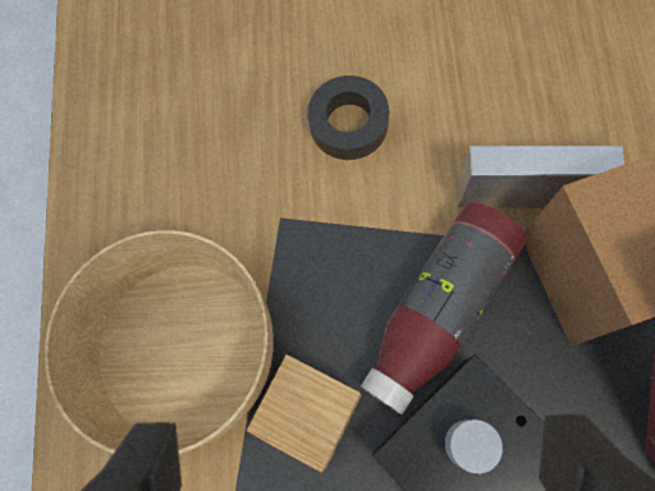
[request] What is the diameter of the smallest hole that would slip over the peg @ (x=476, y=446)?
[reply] ~0.027 m
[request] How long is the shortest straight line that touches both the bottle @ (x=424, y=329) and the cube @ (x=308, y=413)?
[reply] ~0.004 m
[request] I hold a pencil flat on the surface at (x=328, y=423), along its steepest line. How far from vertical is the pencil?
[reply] ~90°
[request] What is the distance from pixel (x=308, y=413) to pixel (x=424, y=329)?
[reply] ~0.083 m
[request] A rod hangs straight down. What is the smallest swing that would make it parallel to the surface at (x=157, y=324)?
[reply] ~90°
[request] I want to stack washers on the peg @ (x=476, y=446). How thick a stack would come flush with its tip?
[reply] ~0.026 m
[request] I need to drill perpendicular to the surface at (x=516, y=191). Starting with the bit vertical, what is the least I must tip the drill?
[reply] ~90°
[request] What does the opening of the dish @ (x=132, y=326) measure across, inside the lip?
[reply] ~0.129 m
